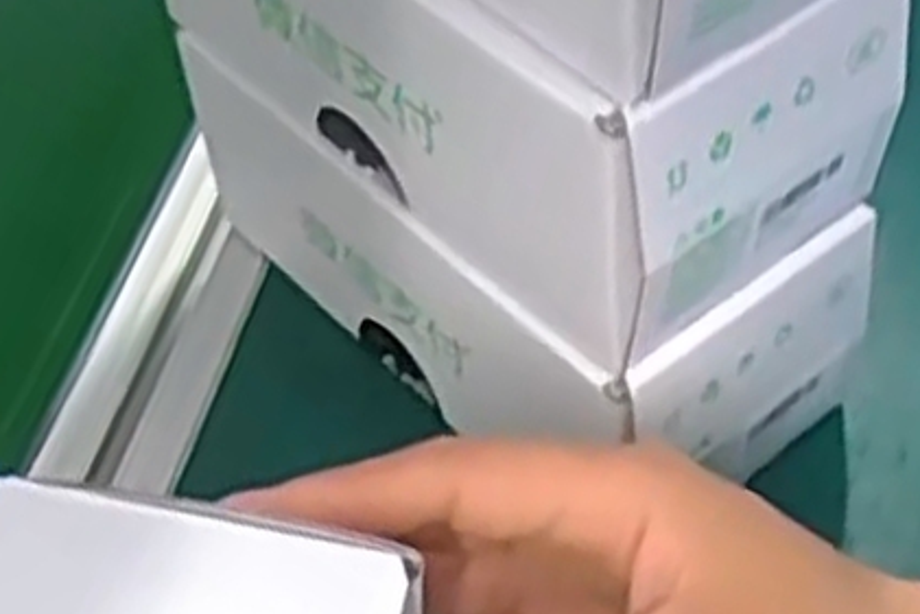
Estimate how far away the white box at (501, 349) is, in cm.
43.8
